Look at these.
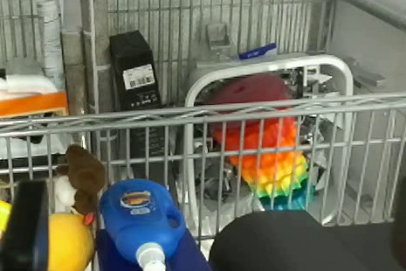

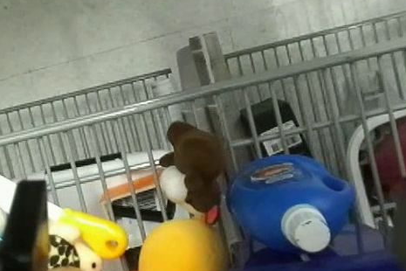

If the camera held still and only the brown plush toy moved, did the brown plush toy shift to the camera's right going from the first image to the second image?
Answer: Yes
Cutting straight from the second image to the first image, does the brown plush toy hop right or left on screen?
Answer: Left
